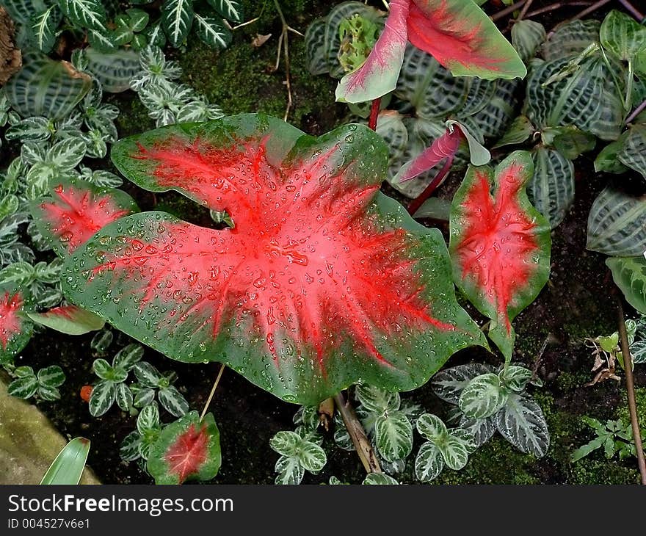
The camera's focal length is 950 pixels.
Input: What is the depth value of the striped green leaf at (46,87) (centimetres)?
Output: 80.5 centimeters.
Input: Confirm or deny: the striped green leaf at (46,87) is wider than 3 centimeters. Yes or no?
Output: Yes.
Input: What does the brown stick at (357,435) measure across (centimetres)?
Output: 1.2 centimeters.
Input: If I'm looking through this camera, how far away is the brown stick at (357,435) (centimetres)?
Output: 78.8 centimeters.
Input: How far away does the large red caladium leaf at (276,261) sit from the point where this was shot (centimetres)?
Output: 66.9 centimeters.
